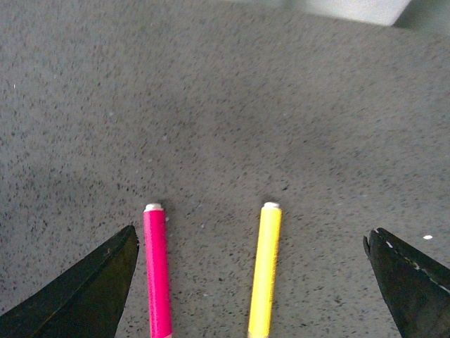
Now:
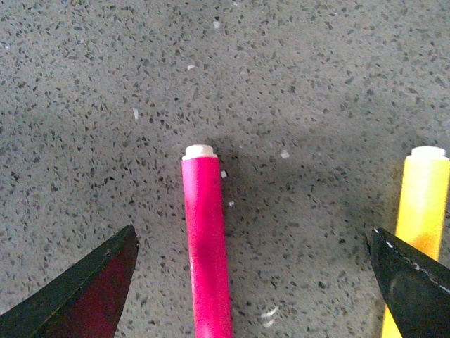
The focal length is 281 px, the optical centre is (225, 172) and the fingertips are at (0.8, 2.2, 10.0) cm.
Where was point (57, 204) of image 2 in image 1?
[70, 239]
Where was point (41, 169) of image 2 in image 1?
[62, 218]
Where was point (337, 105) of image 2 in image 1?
[228, 180]
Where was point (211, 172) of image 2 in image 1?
[159, 218]
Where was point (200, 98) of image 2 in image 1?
[155, 177]
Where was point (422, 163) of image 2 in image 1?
[268, 210]
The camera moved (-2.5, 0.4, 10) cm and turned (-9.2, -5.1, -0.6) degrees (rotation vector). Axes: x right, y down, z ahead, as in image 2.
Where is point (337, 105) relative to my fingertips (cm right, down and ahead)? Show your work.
Match in image 1: (228, 180)
Lens distortion: small
Without the rotation = (228, 180) rotated by (9.2, 5.1, 0.6) degrees = (253, 135)
Parallax in x = 253 − 337 = -84 px
Pixels from centre = 253 − 225 = 28 px
Depth = (focal length × move right − pixels from centre × move ahead) / parallax = (281 × (-2.5) − 28 × 10) / (-84) = (-702.5 − 280) / (-84) = -982.5 / (-84) = 11.7 cm
Right of the camera = (x − centre x) × depth / focal length = (337 − 225) × 11.7 / 281 = 4.7 cm
Down from the camera = (y − centre y) × depth / focal length = (105 − 172) × 11.7 / 281 = -2.8 cm
Offset = (right, down, depth) − fingertips = (4.7, -2.8, 11.7) − (0.8, 2.2, 10.0) = (3.9, -5.0, 1.7) cm
If I closed now, would that point be between the fingertips? no
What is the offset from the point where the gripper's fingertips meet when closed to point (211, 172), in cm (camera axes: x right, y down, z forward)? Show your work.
Match in image 1: (159, 218)
Lens distortion: small
Without the rotation = (159, 218) rotated by (9.2, 5.1, 0.6) degrees = (185, 172)
Parallax in x = 185 − 211 = -26 px
Pixels from centre = 185 − 225 = -40 px
Depth = (focal length × move right − pixels from centre × move ahead) / parallax = (281 × (-2.5) − (-40) × 10) / (-26) = (-702.5 − (-400)) / (-26) = -302.5 / (-26) = 11.6 cm
Right of the camera = (x − centre x) × depth / focal length = (211 − 225) × 11.6 / 281 = -0.6 cm
Down from the camera = (y − centre y) × depth / focal length = (172 − 172) × 11.6 / 281 = 0.0 cm
Offset = (right, down, depth) − fingertips = (-0.6, 0.0, 11.6) − (0.8, 2.2, 10.0) = (-1.4, -2.2, 1.6) cm
If I closed now, would that point be between the fingertips? no
